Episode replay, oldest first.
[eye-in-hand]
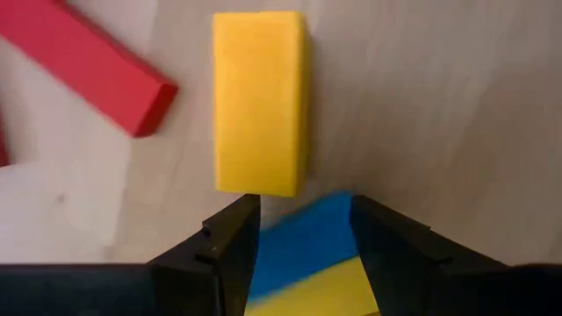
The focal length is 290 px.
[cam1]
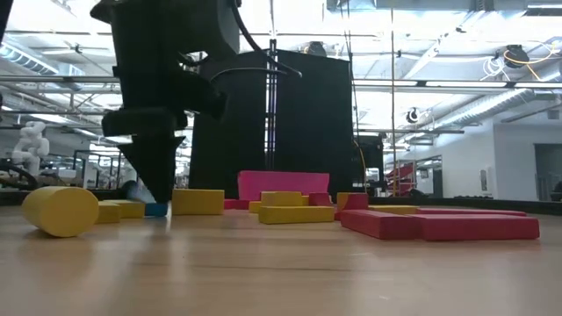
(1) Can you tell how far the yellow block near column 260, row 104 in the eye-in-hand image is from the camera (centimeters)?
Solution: About 9.1 centimetres.
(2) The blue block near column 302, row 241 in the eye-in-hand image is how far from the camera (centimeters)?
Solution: About 11.7 centimetres.
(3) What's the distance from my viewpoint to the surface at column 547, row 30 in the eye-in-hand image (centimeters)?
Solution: About 9.6 centimetres.
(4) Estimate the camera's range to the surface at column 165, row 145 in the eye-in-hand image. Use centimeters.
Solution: About 13.3 centimetres.
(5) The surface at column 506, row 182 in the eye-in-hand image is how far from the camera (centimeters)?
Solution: About 10.7 centimetres.
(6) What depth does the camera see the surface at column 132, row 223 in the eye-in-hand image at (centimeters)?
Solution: About 14.6 centimetres.
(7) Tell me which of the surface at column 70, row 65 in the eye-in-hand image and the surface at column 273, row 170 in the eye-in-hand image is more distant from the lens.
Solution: The surface at column 70, row 65 in the eye-in-hand image.
